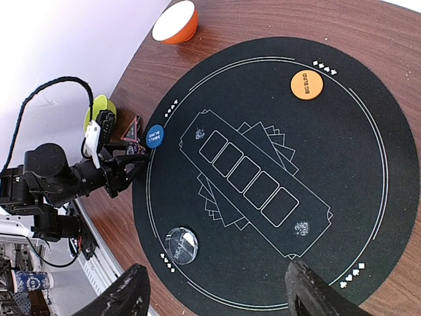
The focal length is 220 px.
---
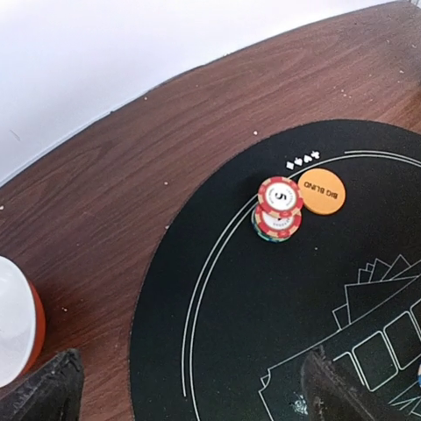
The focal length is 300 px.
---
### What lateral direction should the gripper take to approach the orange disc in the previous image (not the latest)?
right

